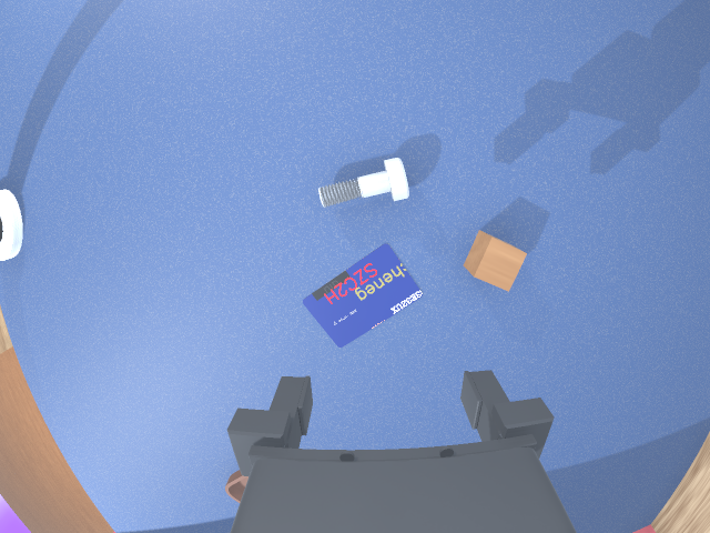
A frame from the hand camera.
Q: How much distance separates the camera from the bolt seen at (x=369, y=185) in cm? Return JSON.
A: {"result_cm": 23.7}
Q: What is the depth value of the card seen at (x=363, y=295) in cm? Return JSON.
A: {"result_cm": 28.2}
Q: Based on this photo, what's the distance between the card seen at (x=363, y=295) and the bolt seen at (x=369, y=185) in cm? Return JSON.
A: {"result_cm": 9.2}
Q: I'd like to know which is nearer the camera: point (x=153, y=471) or point (x=661, y=70). Return JSON.
A: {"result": "point (x=661, y=70)"}
Q: Has the cube seen at (x=494, y=261) got more than 30 cm of space between it and the camera? Return JSON.
A: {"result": false}
Q: Camera distance of point (x=612, y=409) in cm? Return JSON.
A: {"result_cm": 30.6}
Q: Camera-to-point (x=290, y=486) range in cm? Return JSON.
A: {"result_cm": 8.9}
Q: Does point (x=140, y=323) lie beyond 50 cm of the camera? Return JSON.
A: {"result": false}
